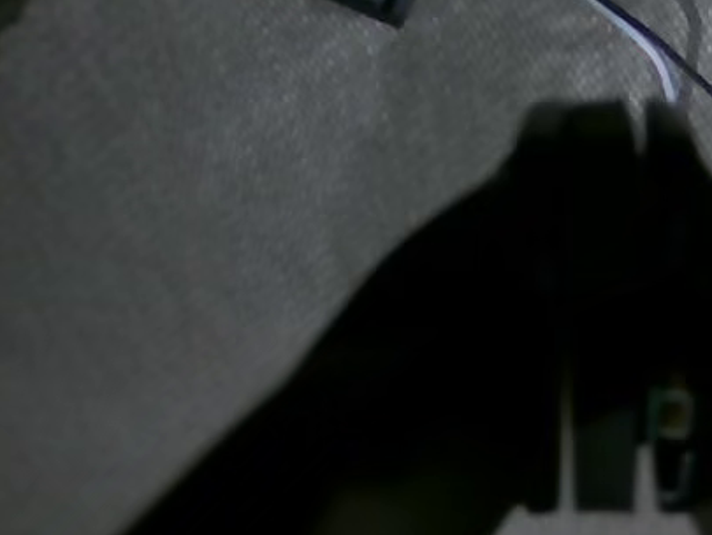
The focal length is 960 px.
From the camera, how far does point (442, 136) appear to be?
2.369ft

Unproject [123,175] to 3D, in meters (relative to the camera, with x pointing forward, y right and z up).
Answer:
(0.819, -0.175, 0.076)

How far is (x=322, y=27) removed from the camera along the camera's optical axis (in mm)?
688

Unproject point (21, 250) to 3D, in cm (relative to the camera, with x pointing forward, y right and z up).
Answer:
(89.7, -26.9, 1.8)

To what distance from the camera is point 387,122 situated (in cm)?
72.7

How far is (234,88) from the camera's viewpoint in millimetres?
737

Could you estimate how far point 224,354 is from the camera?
93.1 centimetres

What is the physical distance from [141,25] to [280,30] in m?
0.10

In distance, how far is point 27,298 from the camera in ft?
3.07

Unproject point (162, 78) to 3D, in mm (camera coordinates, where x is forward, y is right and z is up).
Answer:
(747, -136, 141)

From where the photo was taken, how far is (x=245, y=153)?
2.542ft

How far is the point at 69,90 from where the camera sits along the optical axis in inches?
30.54

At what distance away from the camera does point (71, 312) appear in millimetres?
933
